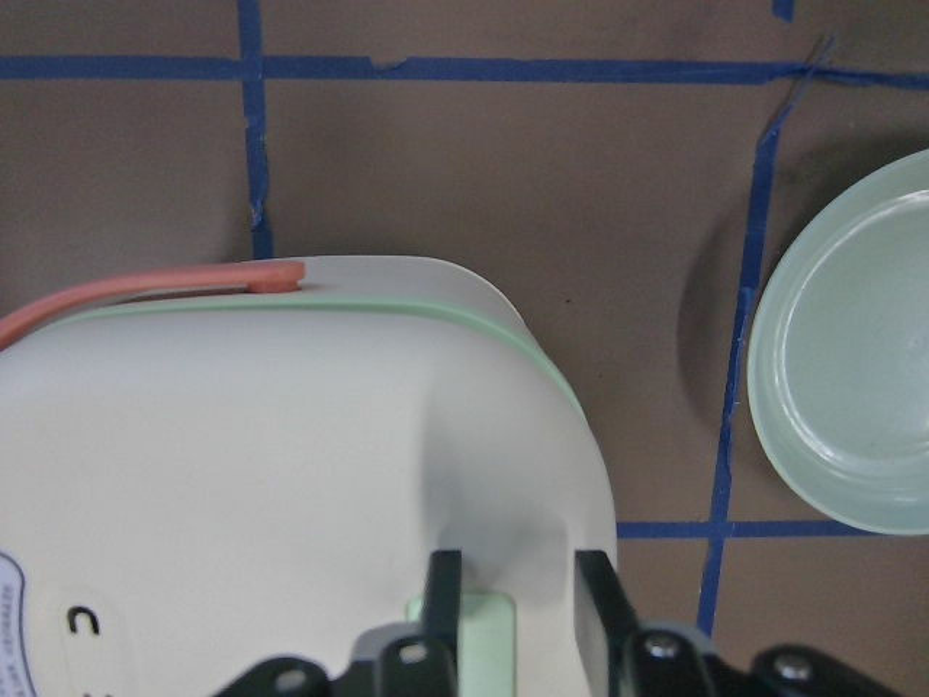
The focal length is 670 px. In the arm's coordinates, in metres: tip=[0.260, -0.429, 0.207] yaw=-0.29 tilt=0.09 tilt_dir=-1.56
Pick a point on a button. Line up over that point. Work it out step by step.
Button: at (486, 617)
Spot straight below the gripper: (514, 574)
Offset right in the picture ≈ -0.008 m
Offset up in the picture ≈ -0.010 m
Picture right, in the arm's axes = (cos(yaw), sin(yaw)) = (cos(-0.29), sin(-0.29)) = (0.958, -0.286)
Picture up, in the arm's axes = (-sin(yaw), cos(yaw)) = (0.286, 0.958)
Move = offset right × picture right + offset up × picture up = -0.008 × (0.958, -0.286) + (-0.010) × (0.286, 0.958) = (-0.011, -0.007) m
New position = tip + move = (0.260, -0.429) + (-0.011, -0.007) = (0.249, -0.436) m
Distance to move = √((-0.011)² + (-0.007)²) = 0.013 m
Already lined up (within 0.02 m)? 0.013 < 0.02, so yes
